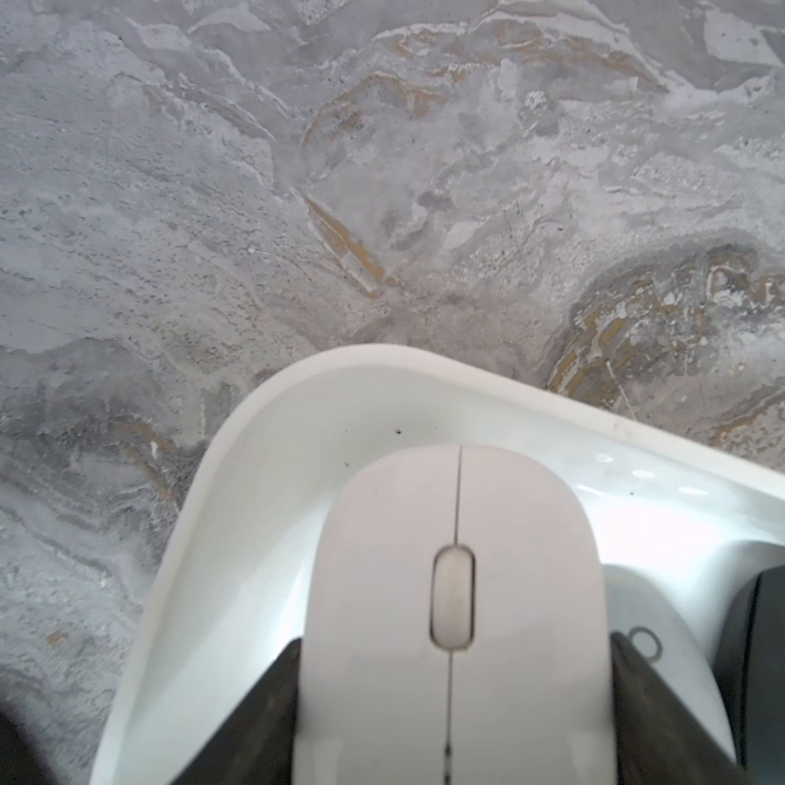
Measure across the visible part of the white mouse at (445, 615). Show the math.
True size ~ 5.1 cm
Edge pixels: (307, 615), (606, 615)
Apparent size = 606 - 307 = 299 px
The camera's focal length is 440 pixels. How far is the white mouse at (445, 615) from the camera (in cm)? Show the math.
Distance = focal length * true size / apparent size = 440 * 5.1 / 299 = 7.5 cm
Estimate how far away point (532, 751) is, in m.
0.07
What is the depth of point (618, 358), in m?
0.17
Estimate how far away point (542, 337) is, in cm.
17.5
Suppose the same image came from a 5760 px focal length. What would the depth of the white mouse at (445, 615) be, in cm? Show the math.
Distance = focal length * true size / apparent size = 5760 * 5.1 / 299 = 98.2 cm
